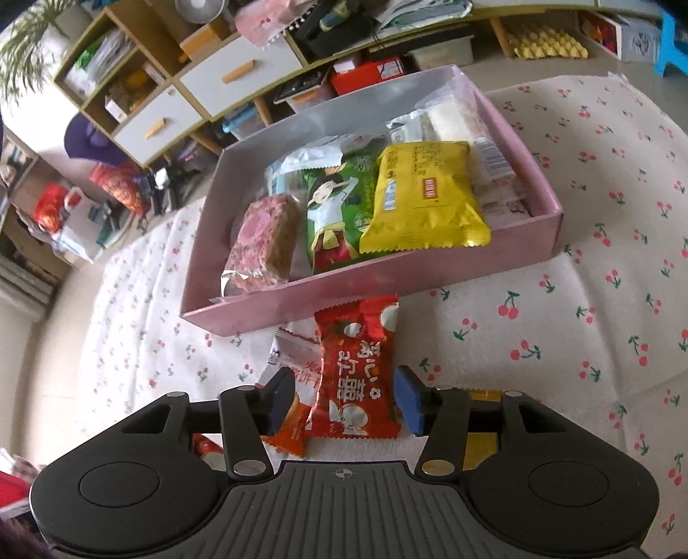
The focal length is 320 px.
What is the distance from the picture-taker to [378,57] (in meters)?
0.745

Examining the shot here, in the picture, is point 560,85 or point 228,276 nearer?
point 228,276

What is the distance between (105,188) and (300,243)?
1.435m

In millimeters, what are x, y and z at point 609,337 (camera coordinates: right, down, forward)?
(143, 22, 129)

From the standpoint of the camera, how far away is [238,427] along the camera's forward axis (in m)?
0.071

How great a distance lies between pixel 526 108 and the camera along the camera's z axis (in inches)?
8.63

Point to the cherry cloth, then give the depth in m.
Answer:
(559, 301), 0.152 m

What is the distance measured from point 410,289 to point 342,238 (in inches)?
1.96

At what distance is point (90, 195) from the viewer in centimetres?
125.2

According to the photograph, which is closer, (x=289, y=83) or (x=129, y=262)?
(x=129, y=262)

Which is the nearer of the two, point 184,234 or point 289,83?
point 184,234

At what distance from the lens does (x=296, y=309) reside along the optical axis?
0.198 metres

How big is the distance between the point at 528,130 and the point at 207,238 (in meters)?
0.282

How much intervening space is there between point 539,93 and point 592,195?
13.8 cm

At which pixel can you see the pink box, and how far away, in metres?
(387,283), 0.178 metres

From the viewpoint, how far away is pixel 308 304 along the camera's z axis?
7.59 inches

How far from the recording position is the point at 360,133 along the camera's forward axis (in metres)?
0.276

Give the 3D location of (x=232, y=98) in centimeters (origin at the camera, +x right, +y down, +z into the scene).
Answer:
(-35.6, -62.5, 83.1)

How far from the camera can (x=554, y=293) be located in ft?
0.508
